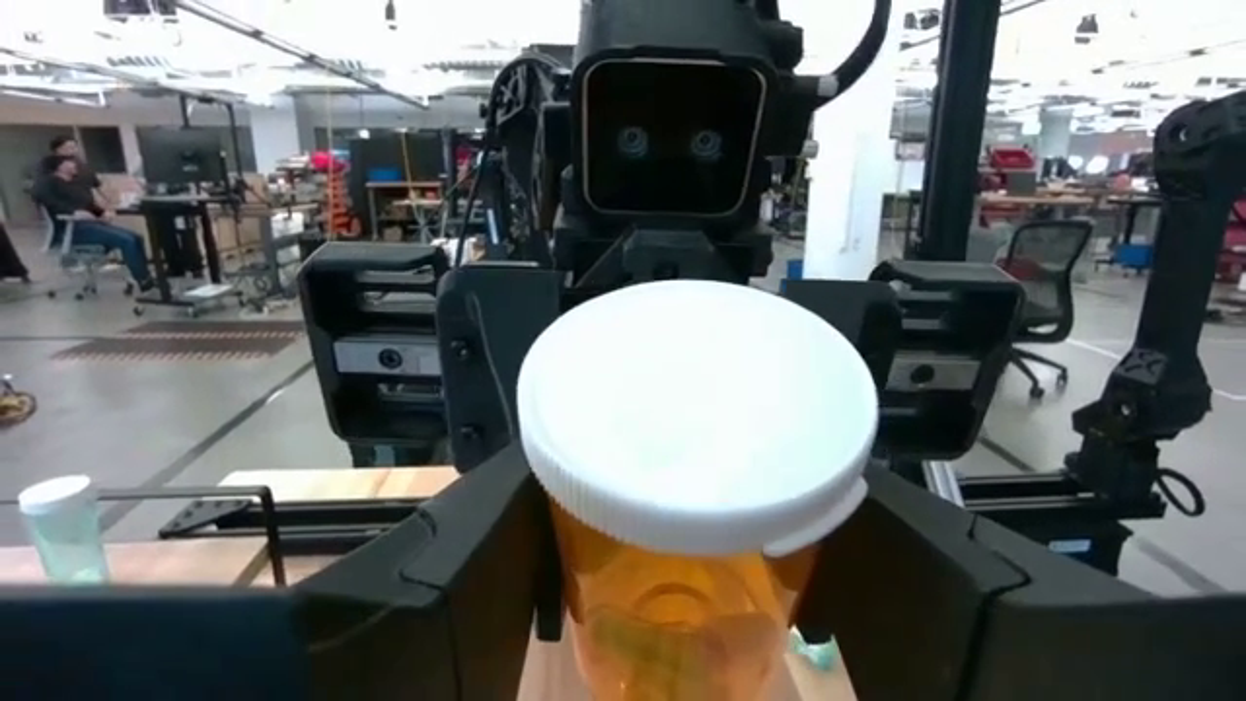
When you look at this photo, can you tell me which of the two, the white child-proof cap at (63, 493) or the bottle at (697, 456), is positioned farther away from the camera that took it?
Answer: the white child-proof cap
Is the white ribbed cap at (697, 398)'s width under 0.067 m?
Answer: yes
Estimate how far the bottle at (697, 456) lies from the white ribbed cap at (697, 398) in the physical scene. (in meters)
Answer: about 0.008 m
